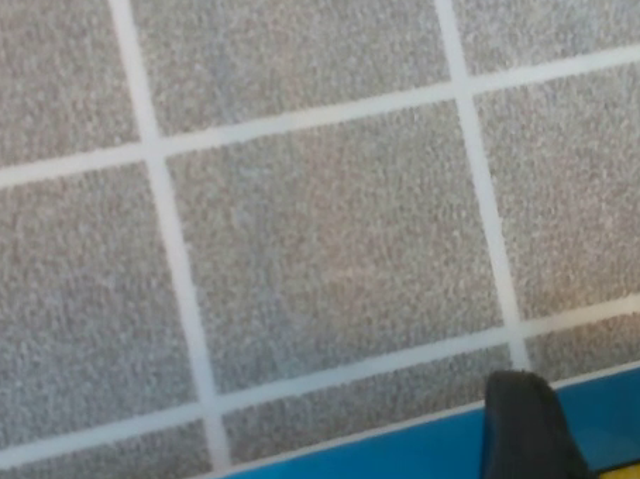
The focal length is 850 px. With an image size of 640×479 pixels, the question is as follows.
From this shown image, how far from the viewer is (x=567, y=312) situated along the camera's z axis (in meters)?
0.139

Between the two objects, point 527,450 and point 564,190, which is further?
point 564,190

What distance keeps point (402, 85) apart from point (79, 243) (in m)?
0.058

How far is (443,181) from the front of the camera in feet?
0.464

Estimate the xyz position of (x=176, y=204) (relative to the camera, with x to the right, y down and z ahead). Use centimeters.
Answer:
(-2.2, -0.5, 13.6)

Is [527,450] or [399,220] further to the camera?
[399,220]

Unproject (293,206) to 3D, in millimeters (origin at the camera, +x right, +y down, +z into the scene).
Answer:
(-4, -5, 138)

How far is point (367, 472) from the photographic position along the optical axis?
0.126m

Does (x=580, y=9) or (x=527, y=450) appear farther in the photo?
(x=580, y=9)

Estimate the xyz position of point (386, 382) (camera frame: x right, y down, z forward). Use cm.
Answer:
(1.1, 2.3, 13.7)

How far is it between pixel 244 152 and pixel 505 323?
51mm

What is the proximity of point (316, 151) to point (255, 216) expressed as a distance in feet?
0.048

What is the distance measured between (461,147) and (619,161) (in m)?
0.027

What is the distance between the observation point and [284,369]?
136mm

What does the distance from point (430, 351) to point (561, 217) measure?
0.104ft

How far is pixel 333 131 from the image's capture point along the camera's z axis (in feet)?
0.462

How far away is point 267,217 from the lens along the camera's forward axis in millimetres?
137

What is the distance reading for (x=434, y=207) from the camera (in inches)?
5.53

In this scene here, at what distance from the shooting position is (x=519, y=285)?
0.459 feet

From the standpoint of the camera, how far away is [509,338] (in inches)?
5.45

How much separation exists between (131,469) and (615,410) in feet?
0.245
